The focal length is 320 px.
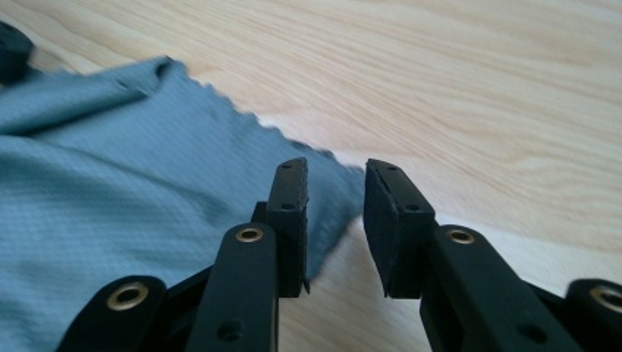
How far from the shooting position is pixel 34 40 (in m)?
0.183

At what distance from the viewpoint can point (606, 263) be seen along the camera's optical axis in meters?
0.111

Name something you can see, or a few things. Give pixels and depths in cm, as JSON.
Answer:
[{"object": "cloth", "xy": [110, 220], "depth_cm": 11.9}]

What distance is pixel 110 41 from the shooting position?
0.180m

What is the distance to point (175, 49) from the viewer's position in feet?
0.571

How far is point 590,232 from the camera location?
11.7cm

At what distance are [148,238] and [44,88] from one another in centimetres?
10.0

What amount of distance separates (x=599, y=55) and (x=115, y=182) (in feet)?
0.780

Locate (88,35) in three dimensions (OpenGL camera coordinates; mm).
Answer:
(-129, 82, -184)

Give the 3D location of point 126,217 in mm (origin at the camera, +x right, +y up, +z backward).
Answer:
(-67, -15, -116)

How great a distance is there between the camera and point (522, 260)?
112 millimetres

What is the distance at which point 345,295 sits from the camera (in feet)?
0.356

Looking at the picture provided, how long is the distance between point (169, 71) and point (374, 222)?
5.34 inches

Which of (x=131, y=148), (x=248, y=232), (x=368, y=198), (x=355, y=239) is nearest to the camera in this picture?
(x=248, y=232)

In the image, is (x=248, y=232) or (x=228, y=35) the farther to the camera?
(x=228, y=35)

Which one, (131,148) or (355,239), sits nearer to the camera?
(355,239)

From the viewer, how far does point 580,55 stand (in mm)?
163

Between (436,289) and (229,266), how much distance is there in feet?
0.142
